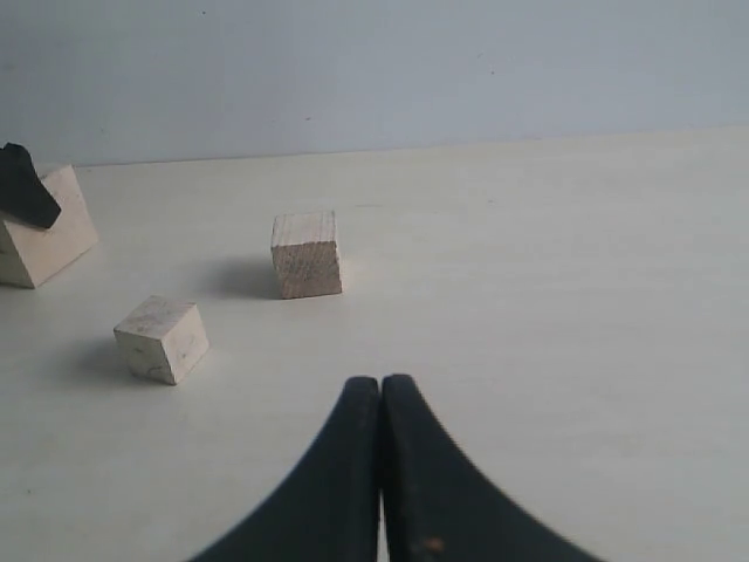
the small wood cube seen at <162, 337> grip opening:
6.1 cm
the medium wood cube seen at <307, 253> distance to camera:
43.1 cm
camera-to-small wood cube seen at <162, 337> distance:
36.4 cm
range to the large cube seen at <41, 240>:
49.8 cm
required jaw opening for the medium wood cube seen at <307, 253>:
5.1 cm
